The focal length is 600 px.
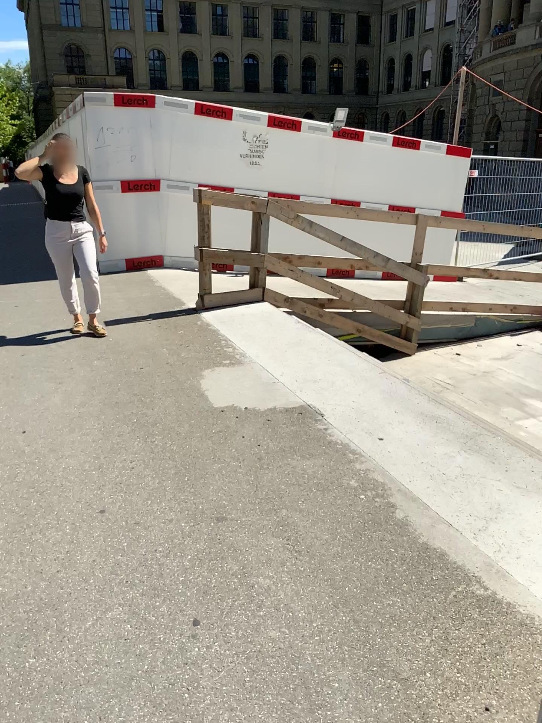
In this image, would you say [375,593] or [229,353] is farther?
[229,353]

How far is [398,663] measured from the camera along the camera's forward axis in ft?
5.56

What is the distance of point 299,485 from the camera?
2.62 m

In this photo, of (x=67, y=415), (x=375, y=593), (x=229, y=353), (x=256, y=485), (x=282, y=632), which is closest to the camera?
(x=282, y=632)

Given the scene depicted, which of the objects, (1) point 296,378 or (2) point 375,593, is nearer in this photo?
(2) point 375,593

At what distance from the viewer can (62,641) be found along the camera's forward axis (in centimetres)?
181

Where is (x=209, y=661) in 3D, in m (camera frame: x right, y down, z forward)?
(-0.18, 0.86, 1.72)

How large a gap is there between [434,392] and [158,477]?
172 centimetres

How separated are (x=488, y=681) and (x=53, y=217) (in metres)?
4.34

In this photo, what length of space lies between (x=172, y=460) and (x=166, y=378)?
1.12m

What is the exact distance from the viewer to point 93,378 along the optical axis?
3.94 m

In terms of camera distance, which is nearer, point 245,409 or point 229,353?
point 245,409

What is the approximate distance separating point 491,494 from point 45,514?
1834mm

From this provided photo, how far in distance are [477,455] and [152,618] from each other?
1.67 meters

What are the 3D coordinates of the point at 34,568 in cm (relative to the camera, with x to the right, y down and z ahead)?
(-84, 74, 214)

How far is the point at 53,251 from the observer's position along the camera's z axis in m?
4.82

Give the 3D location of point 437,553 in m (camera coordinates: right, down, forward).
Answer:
(0.59, 0.69, 2.16)

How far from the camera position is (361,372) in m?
3.88

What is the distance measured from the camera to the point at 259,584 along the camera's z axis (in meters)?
2.02

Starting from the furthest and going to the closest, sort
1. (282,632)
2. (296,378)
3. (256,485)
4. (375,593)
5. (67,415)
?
1. (296,378)
2. (67,415)
3. (256,485)
4. (375,593)
5. (282,632)

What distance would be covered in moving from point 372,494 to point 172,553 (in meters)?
0.87

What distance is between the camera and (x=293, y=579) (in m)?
2.04

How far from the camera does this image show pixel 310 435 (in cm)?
308
